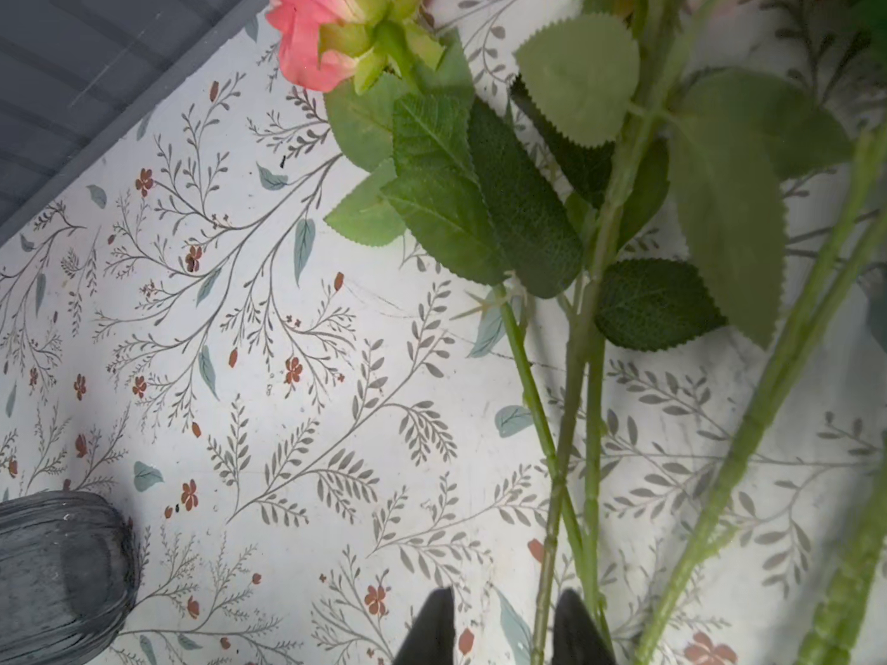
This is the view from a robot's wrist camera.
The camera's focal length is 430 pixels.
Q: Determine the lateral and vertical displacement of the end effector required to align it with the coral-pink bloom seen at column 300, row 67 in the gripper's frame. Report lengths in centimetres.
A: Go 9.3 centimetres to the left and 11.6 centimetres up.
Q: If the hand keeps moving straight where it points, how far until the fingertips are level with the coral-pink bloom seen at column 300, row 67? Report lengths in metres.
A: About 0.160 metres along the axis.
